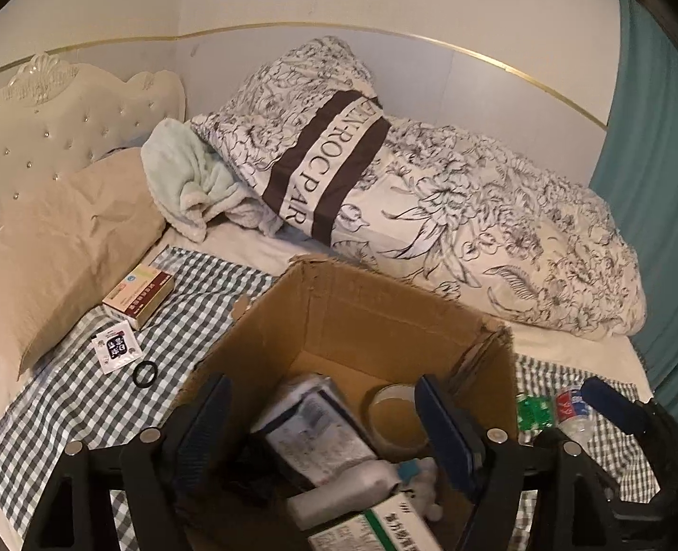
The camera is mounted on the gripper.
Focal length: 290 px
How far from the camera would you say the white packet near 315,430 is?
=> 23.0 cm
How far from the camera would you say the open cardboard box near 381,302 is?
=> 29.1 cm
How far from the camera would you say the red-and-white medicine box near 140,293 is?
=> 35.8 cm
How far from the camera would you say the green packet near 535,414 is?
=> 32.0 cm
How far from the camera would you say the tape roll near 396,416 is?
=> 30.9 cm
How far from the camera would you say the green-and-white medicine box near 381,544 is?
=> 13.1 cm
